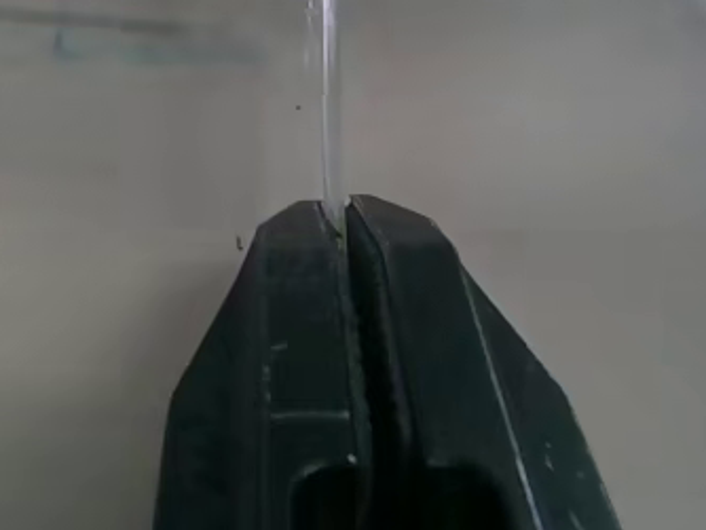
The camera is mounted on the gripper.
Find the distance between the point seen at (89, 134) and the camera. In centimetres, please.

I'd say 11.4 cm.

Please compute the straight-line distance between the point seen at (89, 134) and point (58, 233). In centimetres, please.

1.7 cm or so.

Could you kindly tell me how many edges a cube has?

A cube has twelve edges.

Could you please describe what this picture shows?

Two dark gripper fingers point up the image with a thin, clear strip or edge at their tips, against a blurry pale background.

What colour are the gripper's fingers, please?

Black or very dark grey

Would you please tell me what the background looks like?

It is a plain, blurry, greyish surface.

